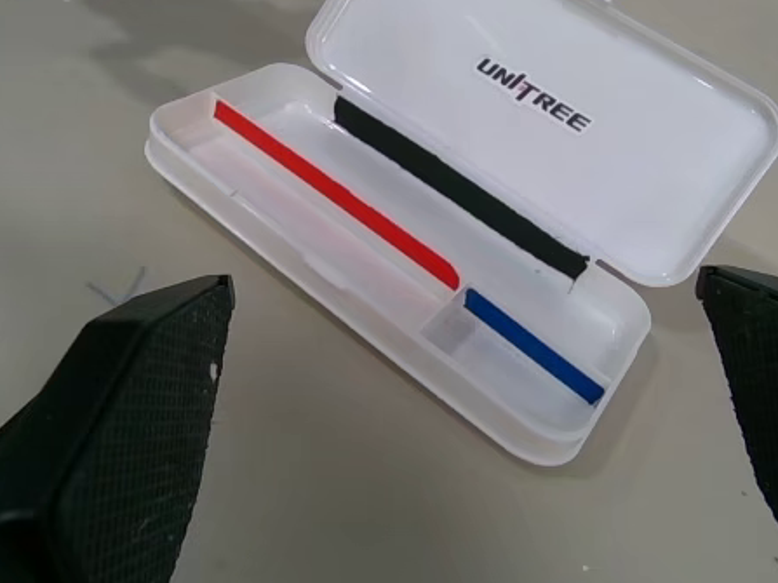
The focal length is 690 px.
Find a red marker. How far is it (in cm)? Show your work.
Position in the image: (235, 120)
Endpoints: (216, 106), (458, 282)
Apparent span = √((458 - 216)² + (282 - 106)²) = 299 px
Actual span ≈ 12.2 cm
Depth = focal length · actual span / apparent span = 690 · 12.2 / 299 = 28.2 cm
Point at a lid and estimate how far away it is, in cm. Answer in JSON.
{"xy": [618, 141], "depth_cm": 28.3}
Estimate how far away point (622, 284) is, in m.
0.275
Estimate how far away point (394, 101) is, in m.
0.306
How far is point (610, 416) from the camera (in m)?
0.235
